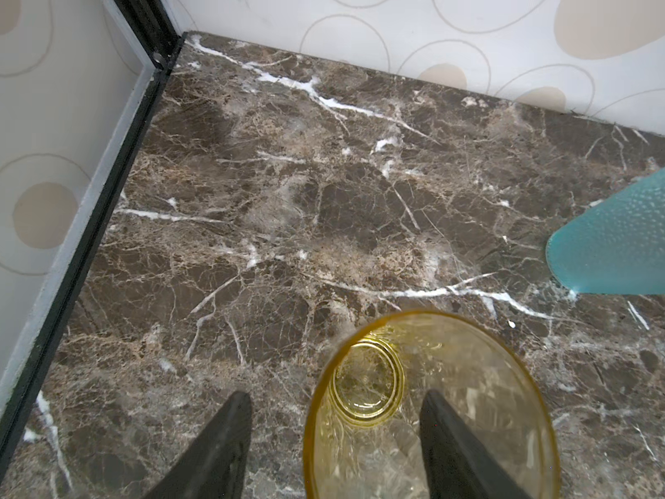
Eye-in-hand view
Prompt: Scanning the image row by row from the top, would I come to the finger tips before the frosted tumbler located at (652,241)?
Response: no

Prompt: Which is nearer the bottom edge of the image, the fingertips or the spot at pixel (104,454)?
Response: the spot at pixel (104,454)

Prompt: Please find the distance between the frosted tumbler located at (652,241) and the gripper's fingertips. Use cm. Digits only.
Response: 21

